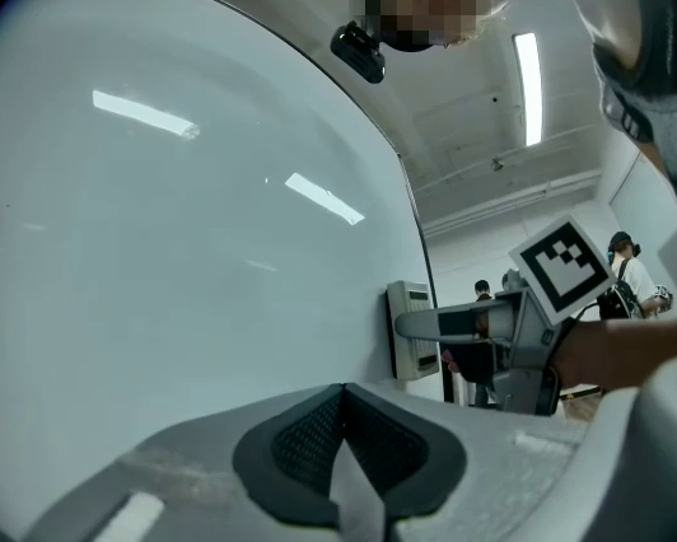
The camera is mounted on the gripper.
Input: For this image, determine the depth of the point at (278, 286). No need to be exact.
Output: Roughly 15cm.
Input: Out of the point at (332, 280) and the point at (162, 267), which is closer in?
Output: The point at (162, 267).
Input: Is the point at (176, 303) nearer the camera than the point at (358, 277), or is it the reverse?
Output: The point at (176, 303).
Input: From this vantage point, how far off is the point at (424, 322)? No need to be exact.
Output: Roughly 20cm.
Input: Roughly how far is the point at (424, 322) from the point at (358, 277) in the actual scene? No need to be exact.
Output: Roughly 9cm.
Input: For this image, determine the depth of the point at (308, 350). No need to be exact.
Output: Roughly 15cm.
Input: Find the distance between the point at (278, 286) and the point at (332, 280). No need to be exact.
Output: Roughly 6cm.
